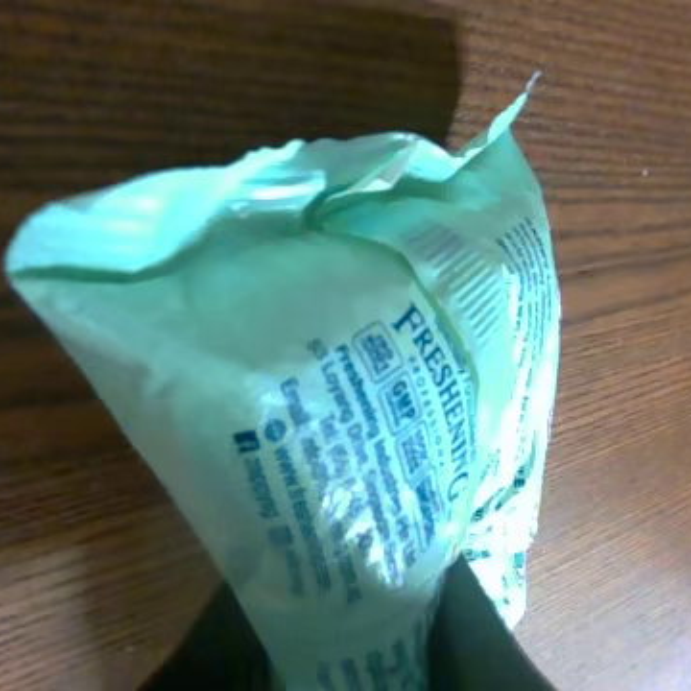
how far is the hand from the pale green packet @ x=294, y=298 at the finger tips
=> Measured from the fingertips, the pale green packet @ x=294, y=298 is 4.8 cm away.
